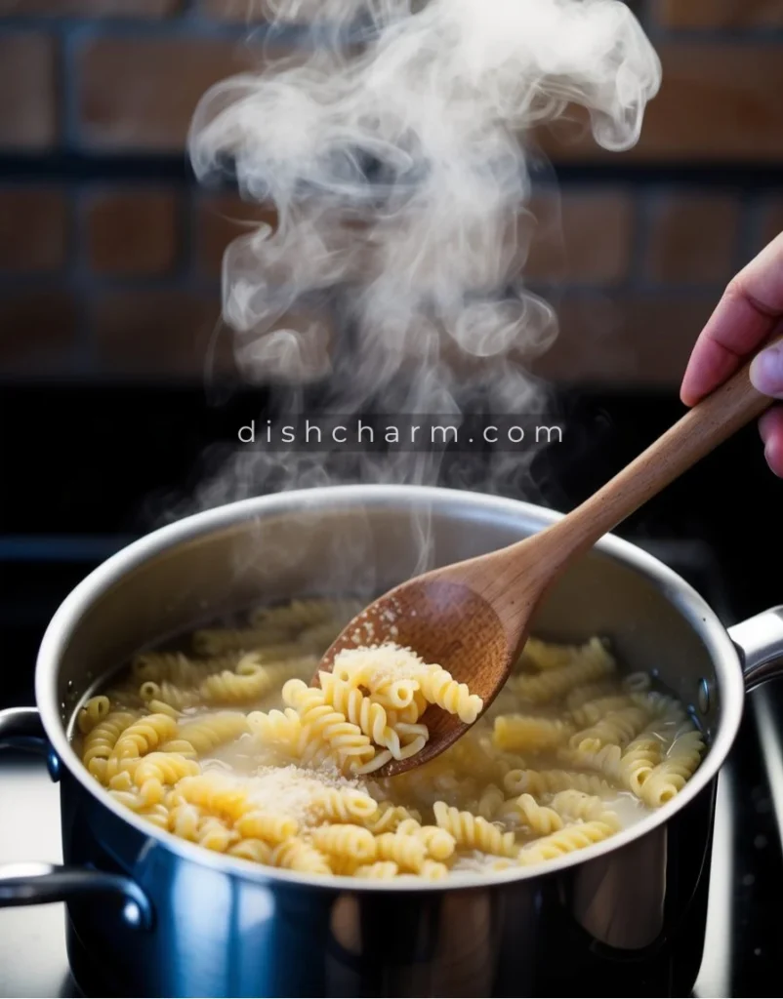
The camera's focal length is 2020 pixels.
> More than 4.8 in wide: is that true of the wooden spoon bowl at pixel [436, 641]? Answer yes or no.
No.
